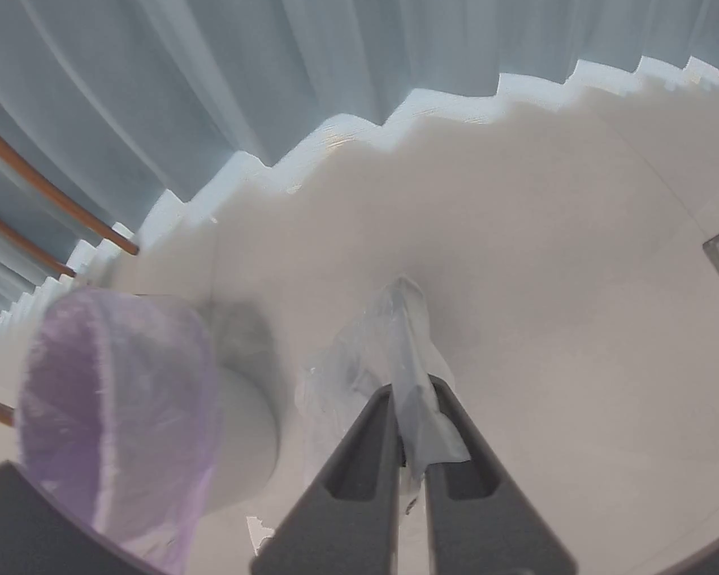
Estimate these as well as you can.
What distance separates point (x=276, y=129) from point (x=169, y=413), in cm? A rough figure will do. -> 47
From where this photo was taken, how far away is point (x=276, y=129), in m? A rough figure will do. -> 0.48
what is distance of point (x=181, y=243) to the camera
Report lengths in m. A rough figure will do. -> 0.58
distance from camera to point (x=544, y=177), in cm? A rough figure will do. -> 38
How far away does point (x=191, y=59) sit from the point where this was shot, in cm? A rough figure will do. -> 34
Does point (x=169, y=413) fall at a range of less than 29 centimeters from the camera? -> Yes.
